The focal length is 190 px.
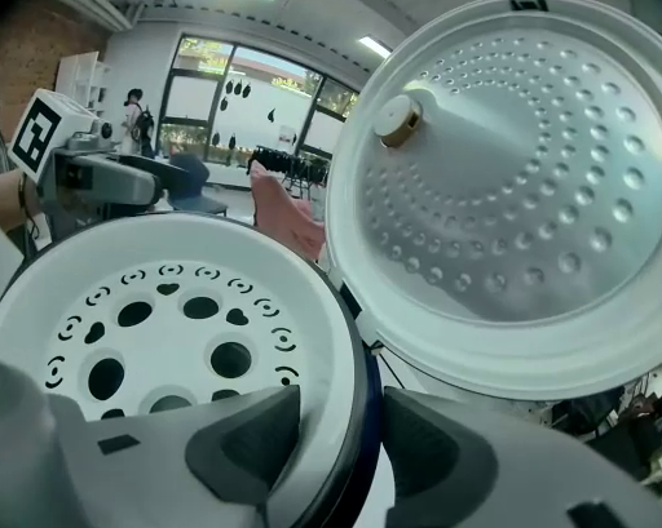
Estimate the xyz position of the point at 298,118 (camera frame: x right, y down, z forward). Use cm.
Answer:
(-62.1, -269.9, 323.5)

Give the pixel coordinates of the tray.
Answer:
(175, 338)

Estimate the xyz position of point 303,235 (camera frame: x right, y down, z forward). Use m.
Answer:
(-0.215, -0.221, 1.516)

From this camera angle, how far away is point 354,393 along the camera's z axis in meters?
0.09

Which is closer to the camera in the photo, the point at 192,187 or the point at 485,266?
the point at 485,266

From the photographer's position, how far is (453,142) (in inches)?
3.87

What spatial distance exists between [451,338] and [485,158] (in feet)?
0.32

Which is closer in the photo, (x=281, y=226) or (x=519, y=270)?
(x=519, y=270)

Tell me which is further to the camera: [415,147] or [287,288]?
[287,288]

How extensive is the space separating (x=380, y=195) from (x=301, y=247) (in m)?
1.48

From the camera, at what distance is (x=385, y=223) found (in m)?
0.14

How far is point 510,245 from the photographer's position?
0.229 ft

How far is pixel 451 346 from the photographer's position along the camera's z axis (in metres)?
0.08

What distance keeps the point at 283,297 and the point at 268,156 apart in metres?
2.81

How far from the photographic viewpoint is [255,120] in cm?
299.6

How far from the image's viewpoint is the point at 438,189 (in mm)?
106

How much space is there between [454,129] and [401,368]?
1.397 ft

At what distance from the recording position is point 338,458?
0.06 metres
